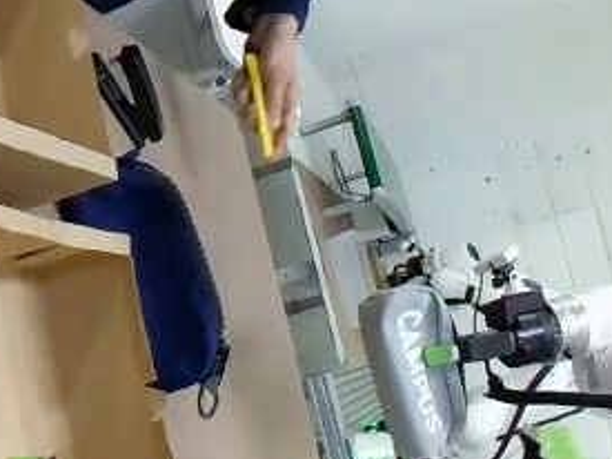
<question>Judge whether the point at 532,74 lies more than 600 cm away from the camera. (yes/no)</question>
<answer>no</answer>
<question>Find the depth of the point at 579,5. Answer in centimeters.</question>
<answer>380.6 cm</answer>
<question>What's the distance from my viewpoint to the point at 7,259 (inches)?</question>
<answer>20.8 in</answer>
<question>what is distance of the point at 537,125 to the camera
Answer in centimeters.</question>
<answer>373.8 cm</answer>
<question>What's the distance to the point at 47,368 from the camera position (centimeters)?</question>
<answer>57.6 cm</answer>
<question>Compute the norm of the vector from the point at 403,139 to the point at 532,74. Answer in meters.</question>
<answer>0.714 m</answer>
